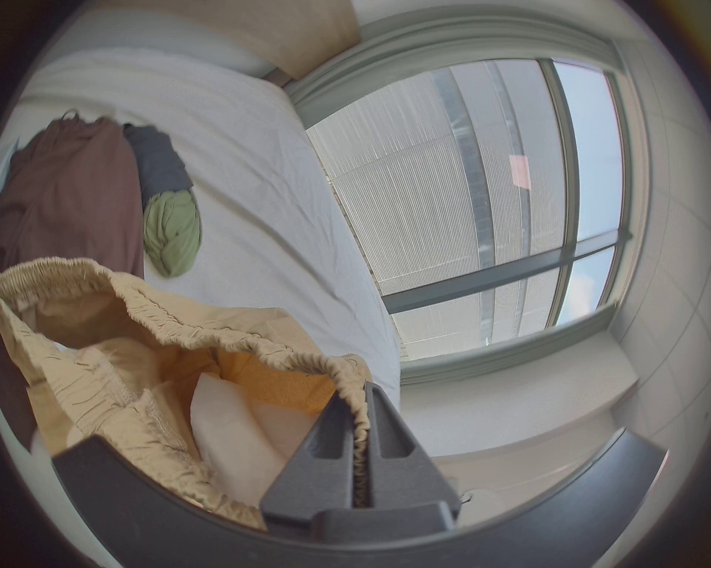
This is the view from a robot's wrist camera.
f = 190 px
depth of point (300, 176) 67.3 cm
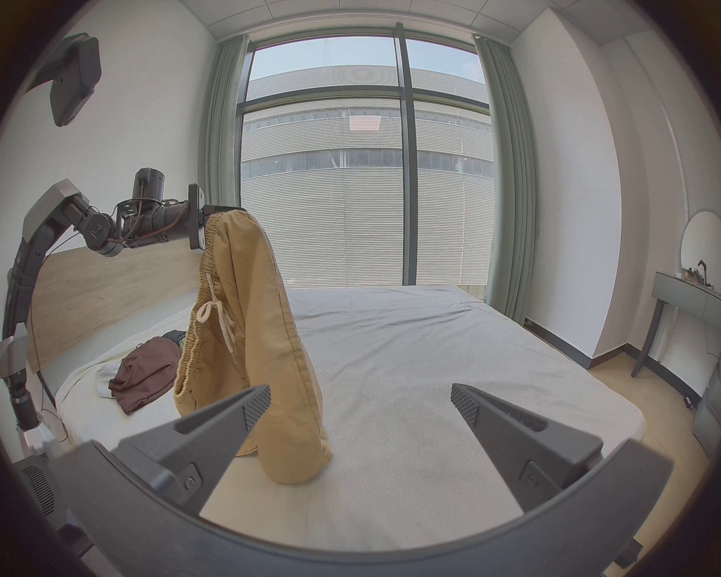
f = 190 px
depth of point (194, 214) 22.9 cm
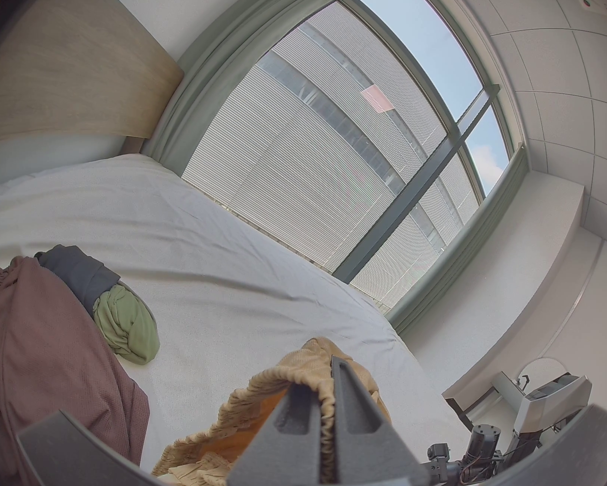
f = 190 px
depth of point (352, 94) 107.9 cm
